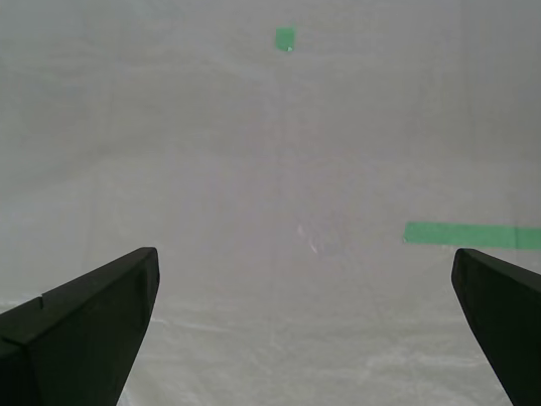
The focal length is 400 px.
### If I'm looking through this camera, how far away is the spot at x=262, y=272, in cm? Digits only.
30.2

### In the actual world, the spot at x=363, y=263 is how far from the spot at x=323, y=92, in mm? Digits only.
146

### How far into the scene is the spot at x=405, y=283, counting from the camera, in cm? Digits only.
29.4

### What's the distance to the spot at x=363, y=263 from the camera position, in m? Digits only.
0.299

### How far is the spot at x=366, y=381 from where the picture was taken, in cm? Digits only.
28.0

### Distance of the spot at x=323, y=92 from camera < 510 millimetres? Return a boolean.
true

